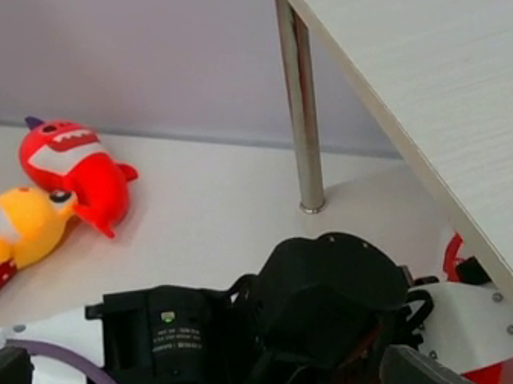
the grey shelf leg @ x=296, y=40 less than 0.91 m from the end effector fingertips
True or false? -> true
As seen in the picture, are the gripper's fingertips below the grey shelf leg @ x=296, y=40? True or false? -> true
